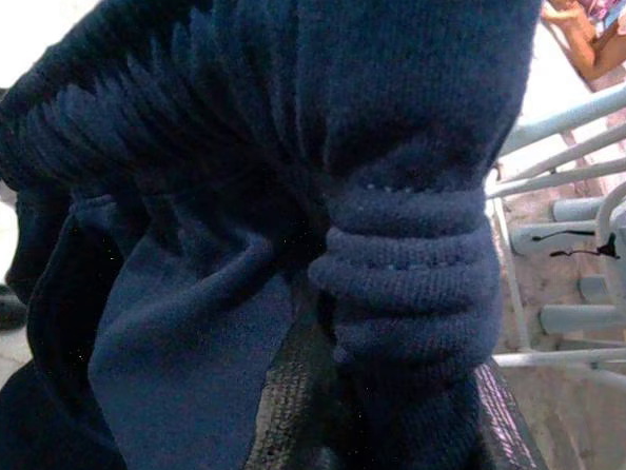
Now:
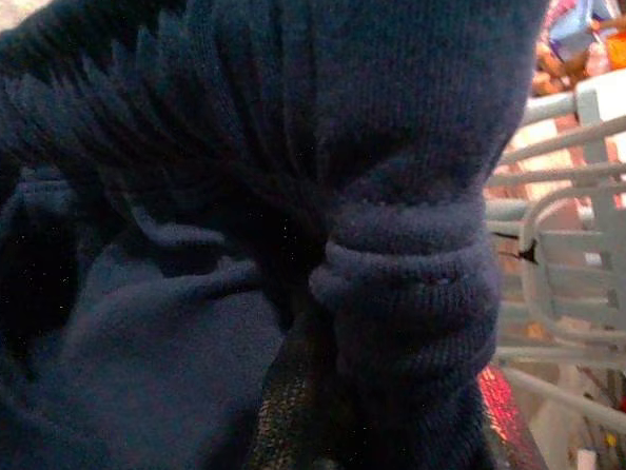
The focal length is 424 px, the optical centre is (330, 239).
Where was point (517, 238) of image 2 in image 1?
[594, 234]
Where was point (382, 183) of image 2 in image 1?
moved
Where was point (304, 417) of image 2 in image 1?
on the gripper
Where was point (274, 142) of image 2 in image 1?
on the gripper
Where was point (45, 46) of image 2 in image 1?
moved
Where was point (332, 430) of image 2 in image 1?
on the gripper
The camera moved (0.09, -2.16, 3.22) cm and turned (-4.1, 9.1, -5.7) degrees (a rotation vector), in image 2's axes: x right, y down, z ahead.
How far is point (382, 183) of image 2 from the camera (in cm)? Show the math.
Same point in image 1: it moved, so can't triangulate
Depth ≈ 5.7 cm
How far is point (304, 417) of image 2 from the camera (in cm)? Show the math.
Same point in image 1: it moves with the camera, so can't triangulate
Depth ≈ 5.8 cm
